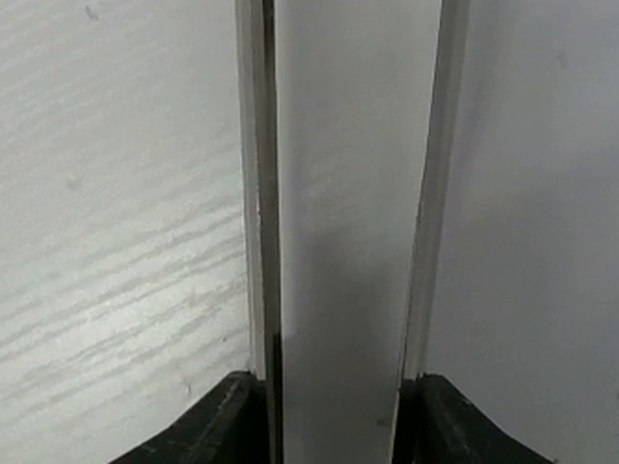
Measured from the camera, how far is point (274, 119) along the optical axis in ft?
0.48

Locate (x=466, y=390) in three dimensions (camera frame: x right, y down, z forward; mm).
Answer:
(32, 32, 146)

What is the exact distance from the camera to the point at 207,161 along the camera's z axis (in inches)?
5.85

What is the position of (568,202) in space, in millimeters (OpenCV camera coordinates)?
(51, -6, 143)

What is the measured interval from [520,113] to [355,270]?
45 millimetres

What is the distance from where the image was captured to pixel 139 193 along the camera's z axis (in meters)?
0.15

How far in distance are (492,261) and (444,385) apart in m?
0.03

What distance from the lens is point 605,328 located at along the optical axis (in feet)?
0.47

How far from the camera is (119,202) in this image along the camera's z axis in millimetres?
151

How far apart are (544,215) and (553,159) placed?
0.036ft

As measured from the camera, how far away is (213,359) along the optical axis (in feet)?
0.49

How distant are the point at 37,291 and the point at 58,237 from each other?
1.2 cm

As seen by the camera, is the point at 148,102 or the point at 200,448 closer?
the point at 200,448

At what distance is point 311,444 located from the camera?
0.15m

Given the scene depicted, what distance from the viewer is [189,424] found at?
0.11 meters

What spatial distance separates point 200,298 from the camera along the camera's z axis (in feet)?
0.49

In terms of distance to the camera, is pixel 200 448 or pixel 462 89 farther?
pixel 462 89

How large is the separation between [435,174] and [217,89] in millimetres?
46

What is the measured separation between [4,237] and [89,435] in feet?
0.15

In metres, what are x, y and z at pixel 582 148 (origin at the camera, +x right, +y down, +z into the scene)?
(0.054, -0.016, 0.142)

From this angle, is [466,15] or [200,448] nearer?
[200,448]
